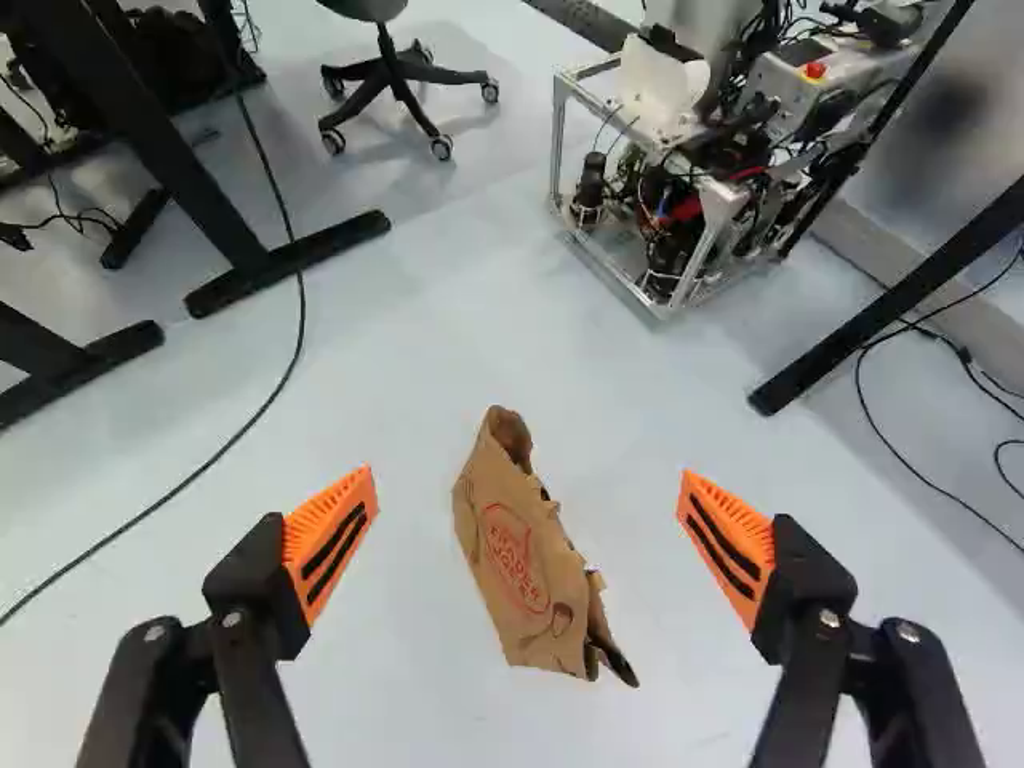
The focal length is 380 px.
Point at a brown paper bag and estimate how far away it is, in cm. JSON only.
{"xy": [541, 596], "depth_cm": 56.9}
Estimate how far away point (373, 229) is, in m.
1.15
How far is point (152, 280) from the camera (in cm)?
109.3
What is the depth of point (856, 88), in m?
0.65
